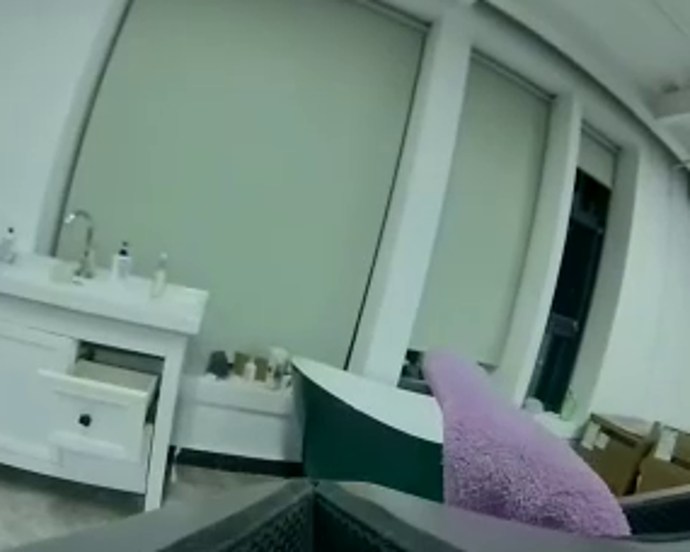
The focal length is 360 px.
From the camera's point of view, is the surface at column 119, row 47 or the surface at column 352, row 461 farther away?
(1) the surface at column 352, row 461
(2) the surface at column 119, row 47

2

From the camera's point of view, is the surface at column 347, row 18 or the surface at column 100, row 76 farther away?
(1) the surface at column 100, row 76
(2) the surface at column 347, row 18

2

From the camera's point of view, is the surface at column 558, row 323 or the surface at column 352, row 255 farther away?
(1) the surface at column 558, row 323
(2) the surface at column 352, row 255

1

